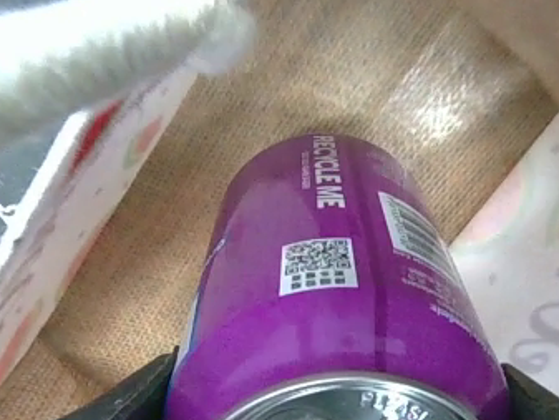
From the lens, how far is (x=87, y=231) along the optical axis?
230 mm

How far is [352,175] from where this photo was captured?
0.524 ft

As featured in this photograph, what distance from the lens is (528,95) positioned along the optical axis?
0.748 ft

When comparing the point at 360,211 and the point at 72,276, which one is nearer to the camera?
the point at 360,211

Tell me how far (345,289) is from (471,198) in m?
0.15

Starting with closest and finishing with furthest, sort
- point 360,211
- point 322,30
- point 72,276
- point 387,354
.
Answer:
point 387,354, point 360,211, point 322,30, point 72,276

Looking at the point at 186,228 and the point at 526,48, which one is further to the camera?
the point at 186,228

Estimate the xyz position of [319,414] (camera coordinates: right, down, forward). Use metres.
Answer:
(0.006, 0.031, 0.097)

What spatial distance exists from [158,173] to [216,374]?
0.15 m

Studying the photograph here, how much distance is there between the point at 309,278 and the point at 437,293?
23mm

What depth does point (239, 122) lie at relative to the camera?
0.24 metres

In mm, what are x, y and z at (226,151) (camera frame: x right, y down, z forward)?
(-19, -20, 244)

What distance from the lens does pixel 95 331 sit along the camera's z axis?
0.27 meters

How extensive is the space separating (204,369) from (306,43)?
0.489 feet

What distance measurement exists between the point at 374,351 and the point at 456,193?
0.16m

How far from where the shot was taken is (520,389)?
0.11 m

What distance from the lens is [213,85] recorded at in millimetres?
237

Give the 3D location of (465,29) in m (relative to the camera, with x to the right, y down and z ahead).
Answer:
(0.063, -0.061, 0.224)

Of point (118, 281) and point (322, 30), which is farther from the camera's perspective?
point (118, 281)

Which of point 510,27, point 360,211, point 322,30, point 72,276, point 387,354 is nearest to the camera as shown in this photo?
point 387,354

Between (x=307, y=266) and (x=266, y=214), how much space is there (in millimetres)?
31

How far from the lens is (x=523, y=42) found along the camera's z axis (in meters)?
0.21

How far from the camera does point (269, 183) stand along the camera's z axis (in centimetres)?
16.6
